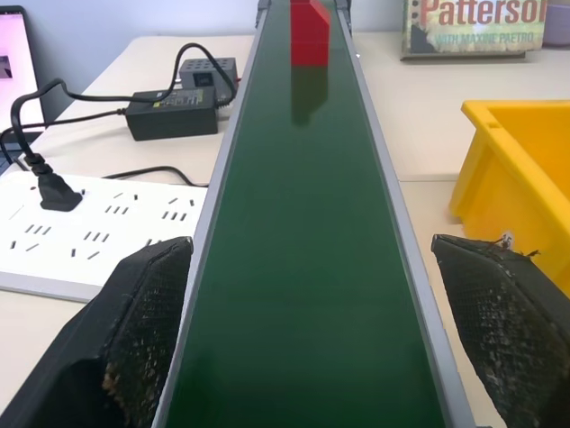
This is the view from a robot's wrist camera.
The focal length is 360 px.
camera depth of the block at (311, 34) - 27.7cm
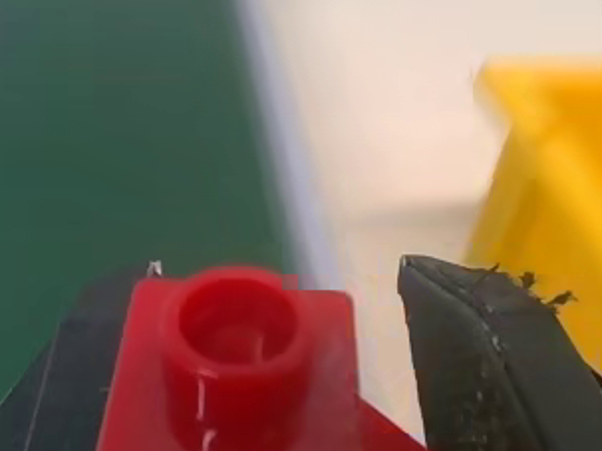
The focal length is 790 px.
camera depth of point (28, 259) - 16.4cm
